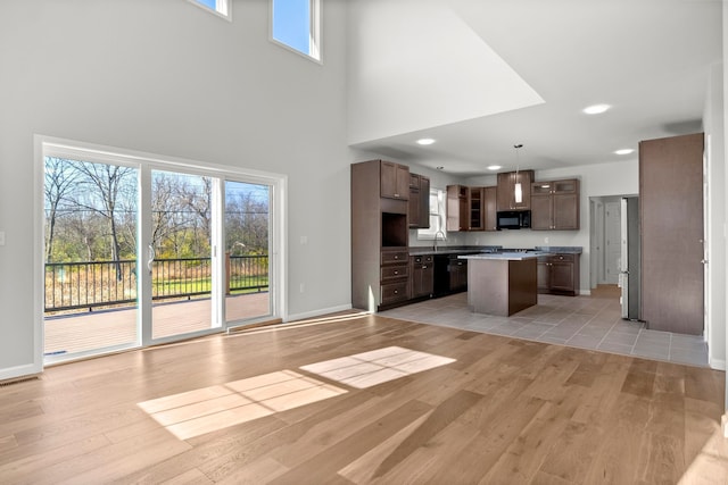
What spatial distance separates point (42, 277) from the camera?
10.8 ft

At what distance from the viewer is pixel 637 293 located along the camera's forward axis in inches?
199

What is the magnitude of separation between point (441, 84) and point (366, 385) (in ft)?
12.9

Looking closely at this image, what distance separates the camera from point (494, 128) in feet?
17.0

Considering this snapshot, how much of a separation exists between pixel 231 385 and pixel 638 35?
408 cm

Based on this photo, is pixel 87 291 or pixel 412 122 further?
pixel 412 122

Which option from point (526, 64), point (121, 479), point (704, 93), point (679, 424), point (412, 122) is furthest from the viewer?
point (412, 122)

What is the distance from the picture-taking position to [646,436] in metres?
2.13

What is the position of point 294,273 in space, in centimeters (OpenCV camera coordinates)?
(-99, 44, 537)

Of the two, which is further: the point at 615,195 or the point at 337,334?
the point at 615,195

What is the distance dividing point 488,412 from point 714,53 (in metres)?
3.40

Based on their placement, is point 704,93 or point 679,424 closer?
point 679,424

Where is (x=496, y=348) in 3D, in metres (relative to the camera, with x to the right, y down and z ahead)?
(1.36, 1.08, 3.88)

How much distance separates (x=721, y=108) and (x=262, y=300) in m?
5.38

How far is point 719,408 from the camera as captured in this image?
8.11ft

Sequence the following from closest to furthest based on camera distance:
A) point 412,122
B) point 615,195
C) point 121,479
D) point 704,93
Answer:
1. point 121,479
2. point 704,93
3. point 412,122
4. point 615,195

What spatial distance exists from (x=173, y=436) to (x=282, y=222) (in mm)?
3375

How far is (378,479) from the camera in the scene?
1755 millimetres

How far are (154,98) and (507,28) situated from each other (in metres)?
3.48

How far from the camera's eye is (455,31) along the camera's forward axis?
479 centimetres

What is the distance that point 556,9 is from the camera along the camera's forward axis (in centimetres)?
258

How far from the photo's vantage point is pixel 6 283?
3.12 meters

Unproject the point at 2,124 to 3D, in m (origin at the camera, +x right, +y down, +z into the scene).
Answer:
(-2.94, -0.96, 3.08)
